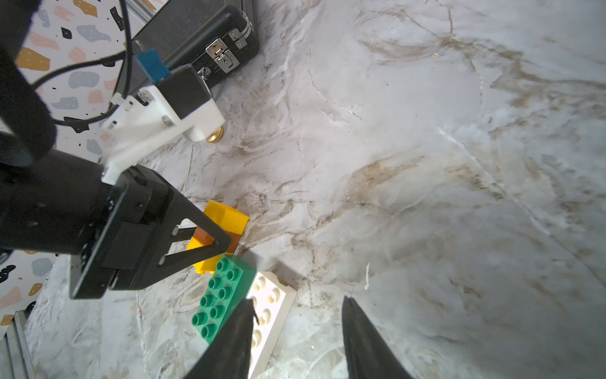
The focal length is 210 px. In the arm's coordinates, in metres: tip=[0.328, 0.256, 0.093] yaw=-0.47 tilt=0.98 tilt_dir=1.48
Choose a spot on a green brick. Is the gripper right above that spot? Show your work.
Green brick: pixel (230, 282)
Going straight down, the gripper lands at: (350, 302)
Offset right in the picture ≈ -0.103 m
Offset up in the picture ≈ 0.014 m
Picture right, in the arm's axes = (cos(yaw), sin(yaw)) = (cos(-0.47), sin(-0.47)) = (0.892, -0.453)
Picture up, in the arm's axes = (-sin(yaw), cos(yaw)) = (0.453, 0.892)
Move = offset right × picture right + offset up × picture up = -0.103 × (0.892, -0.453) + 0.014 × (0.453, 0.892) = (-0.086, 0.059) m
New position = tip + move = (0.328, 0.256) + (-0.086, 0.059) = (0.242, 0.315) m
Length of the move = √((-0.086)² + 0.059²) = 0.104 m
Lined up (within 0.02 m)? 0.104 ≥ 0.02, so no
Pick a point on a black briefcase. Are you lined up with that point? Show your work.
Black briefcase: pixel (203, 33)
Going straight down, the gripper lands at: (350, 302)
Offset right in the picture ≈ -0.147 m
Offset up in the picture ≈ 0.296 m
Picture right, in the arm's axes = (cos(yaw), sin(yaw)) = (cos(-0.47), sin(-0.47)) = (0.892, -0.453)
Picture up, in the arm's axes = (-sin(yaw), cos(yaw)) = (0.453, 0.892)
Move = offset right × picture right + offset up × picture up = -0.147 × (0.892, -0.453) + 0.296 × (0.453, 0.892) = (0.003, 0.331) m
New position = tip + move = (0.328, 0.256) + (0.003, 0.331) = (0.331, 0.587) m
Length of the move = √(0.003² + 0.331²) = 0.331 m
Lined up (within 0.02 m)? 0.331 ≥ 0.02, so no
